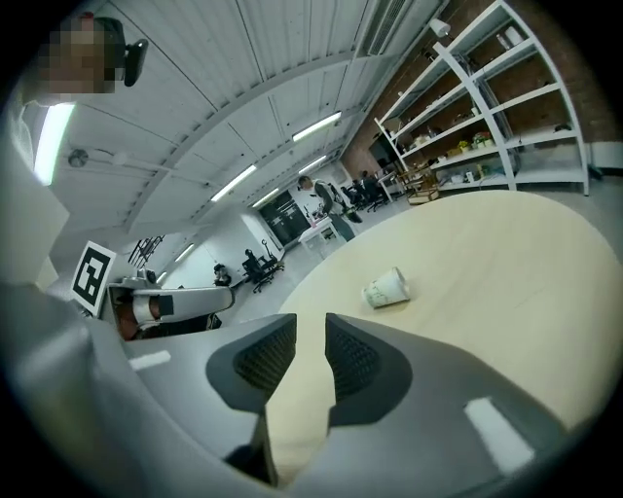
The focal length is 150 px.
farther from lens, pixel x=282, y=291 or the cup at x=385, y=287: Pixel x=282, y=291
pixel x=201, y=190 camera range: 272 cm
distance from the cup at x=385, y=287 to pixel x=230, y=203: 540 cm
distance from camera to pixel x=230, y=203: 454 cm
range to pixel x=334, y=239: 414 cm
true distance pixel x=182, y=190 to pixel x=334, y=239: 382 cm
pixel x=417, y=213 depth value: 62 cm
